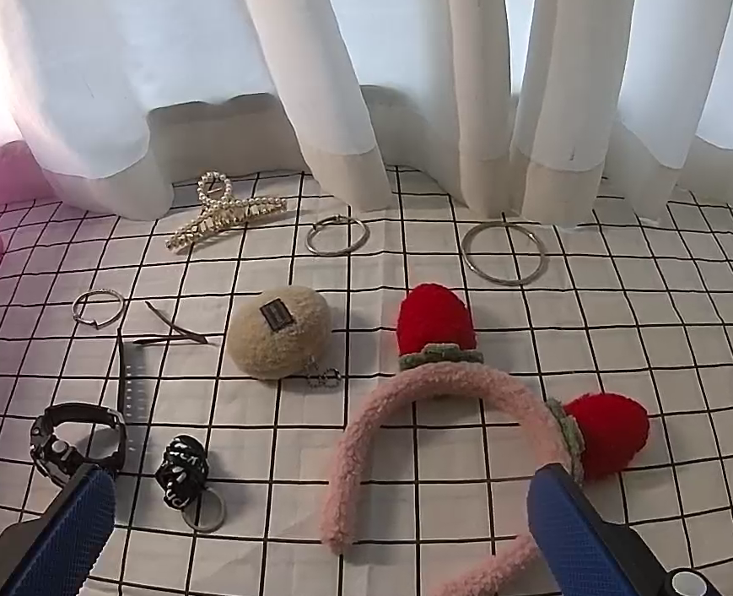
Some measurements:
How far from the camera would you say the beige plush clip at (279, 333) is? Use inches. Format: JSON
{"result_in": 13.4}
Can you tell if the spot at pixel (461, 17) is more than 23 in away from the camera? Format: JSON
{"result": false}
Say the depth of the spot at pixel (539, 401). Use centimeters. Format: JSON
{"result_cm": 31.0}
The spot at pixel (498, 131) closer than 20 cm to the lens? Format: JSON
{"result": false}
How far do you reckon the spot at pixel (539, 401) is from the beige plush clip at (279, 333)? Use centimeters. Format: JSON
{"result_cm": 17.4}
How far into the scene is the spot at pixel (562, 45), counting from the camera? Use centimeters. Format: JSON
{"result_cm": 31.9}
